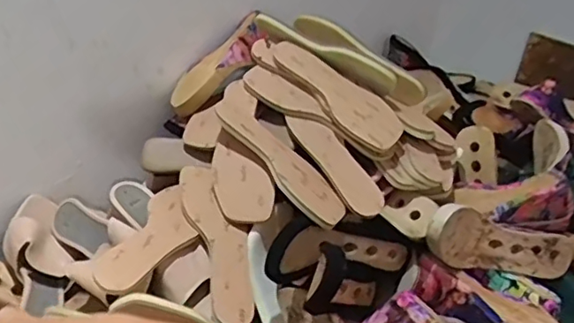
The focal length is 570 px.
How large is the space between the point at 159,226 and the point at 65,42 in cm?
28.6

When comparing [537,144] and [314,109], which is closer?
[314,109]

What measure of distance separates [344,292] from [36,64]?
1.661 ft

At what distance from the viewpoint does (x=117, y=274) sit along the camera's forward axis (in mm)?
637

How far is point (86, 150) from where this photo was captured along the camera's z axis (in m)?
0.86

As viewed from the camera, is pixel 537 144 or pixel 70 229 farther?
pixel 537 144

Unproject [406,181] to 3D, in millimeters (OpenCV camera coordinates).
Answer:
(165, 27, 794)

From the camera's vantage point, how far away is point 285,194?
0.76 metres

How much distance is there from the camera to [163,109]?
92.2cm

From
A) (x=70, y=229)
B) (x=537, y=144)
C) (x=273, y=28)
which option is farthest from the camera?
(x=537, y=144)

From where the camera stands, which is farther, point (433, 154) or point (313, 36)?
point (313, 36)

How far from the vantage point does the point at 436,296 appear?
777 mm

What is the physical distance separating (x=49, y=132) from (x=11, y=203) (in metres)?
0.11

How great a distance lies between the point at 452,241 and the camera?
75.2 cm

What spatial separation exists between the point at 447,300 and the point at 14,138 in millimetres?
617

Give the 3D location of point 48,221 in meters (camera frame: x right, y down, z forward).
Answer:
(-0.339, 0.086, 0.815)

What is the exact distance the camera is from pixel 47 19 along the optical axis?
75.1 centimetres

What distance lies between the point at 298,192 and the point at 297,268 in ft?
0.33

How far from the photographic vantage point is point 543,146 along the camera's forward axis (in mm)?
1062

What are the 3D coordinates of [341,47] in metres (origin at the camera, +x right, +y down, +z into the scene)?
(0.083, -0.174, 0.873)

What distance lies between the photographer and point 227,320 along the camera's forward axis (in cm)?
66.6

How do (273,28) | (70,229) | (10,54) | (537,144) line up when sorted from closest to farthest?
1. (10,54)
2. (70,229)
3. (273,28)
4. (537,144)

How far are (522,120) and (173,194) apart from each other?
2.342 feet
